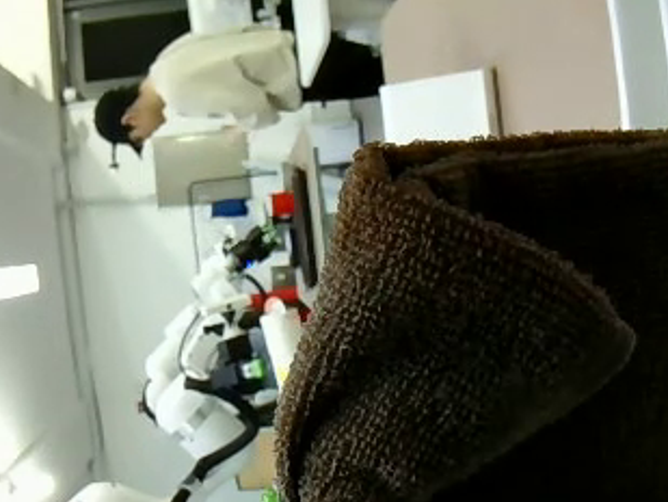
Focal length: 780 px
- direct distance the surface at (623,457)–the surface at (426,425): 4 cm
- estimated 3D distance, the surface at (247,351) to the surface at (50,204): 478 cm
- more remote of the surface at (247,351) and the surface at (16,334): the surface at (16,334)
- farther one between the surface at (426,425) and the surface at (526,111): the surface at (526,111)
- closer one (the surface at (50,204), the surface at (623,457)): the surface at (623,457)
- the surface at (78,22) z distance from camera: 554 cm
